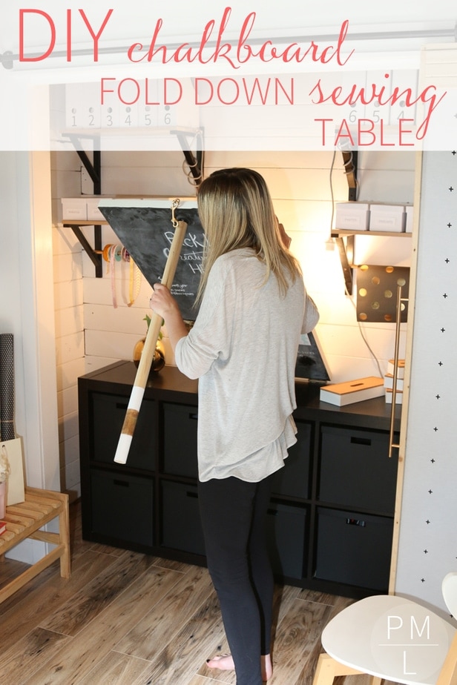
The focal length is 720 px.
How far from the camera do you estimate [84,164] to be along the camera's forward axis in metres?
3.20

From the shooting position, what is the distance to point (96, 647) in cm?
238

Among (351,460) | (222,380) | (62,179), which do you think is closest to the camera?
(222,380)

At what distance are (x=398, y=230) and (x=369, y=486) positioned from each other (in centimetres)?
92

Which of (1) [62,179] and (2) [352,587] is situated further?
(1) [62,179]

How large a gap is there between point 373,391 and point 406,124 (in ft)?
3.24

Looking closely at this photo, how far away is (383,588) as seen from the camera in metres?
2.66

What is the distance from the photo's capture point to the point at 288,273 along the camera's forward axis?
75.0 inches

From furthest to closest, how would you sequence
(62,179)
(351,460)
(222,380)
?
(62,179), (351,460), (222,380)

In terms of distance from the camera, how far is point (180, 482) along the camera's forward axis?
9.48 feet

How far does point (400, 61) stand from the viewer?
2002mm

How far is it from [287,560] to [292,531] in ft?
0.40

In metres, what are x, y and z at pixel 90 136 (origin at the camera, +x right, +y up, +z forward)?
(-0.59, 0.89, 3.13)

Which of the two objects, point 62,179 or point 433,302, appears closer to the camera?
point 433,302

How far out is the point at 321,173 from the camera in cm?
284

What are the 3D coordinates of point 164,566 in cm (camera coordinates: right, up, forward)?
(-26, -91, 293)

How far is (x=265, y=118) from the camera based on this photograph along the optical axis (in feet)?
9.39

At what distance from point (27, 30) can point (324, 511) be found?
199 centimetres

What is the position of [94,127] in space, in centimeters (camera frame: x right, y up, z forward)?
(-52, 83, 280)

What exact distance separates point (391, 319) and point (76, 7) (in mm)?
1566

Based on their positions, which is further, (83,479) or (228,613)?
(83,479)

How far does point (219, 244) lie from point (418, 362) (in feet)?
2.23

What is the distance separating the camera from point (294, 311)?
6.28ft
